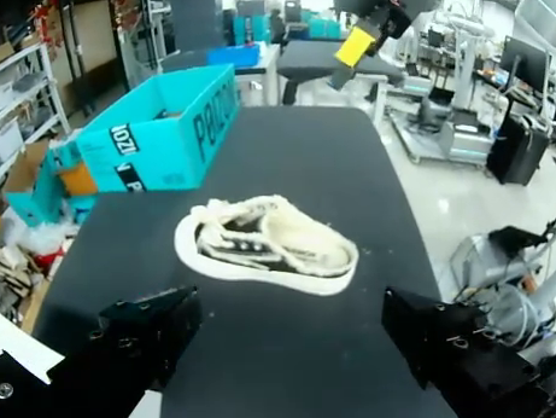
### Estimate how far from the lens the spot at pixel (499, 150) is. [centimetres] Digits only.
148.3

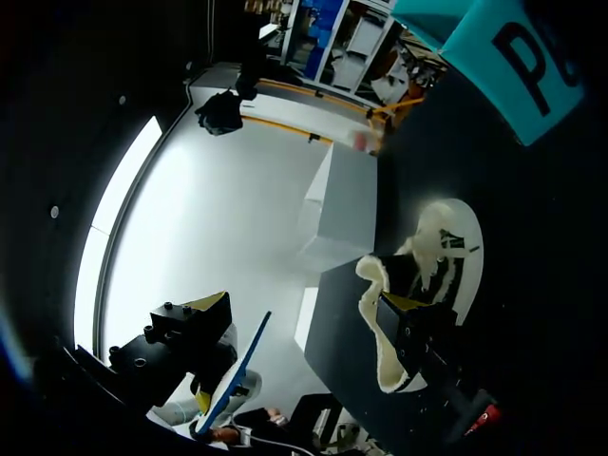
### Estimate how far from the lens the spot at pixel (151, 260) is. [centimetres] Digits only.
140.1

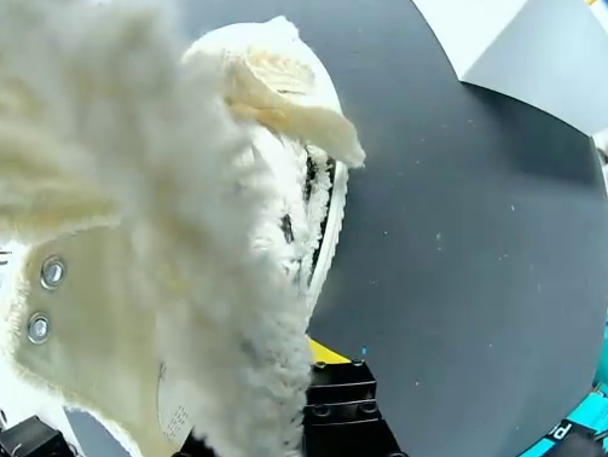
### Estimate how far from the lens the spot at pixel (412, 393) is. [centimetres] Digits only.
12.4

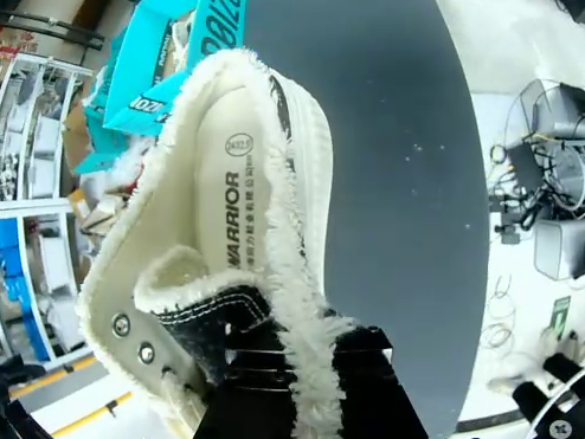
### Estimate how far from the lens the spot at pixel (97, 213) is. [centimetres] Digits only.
143.8

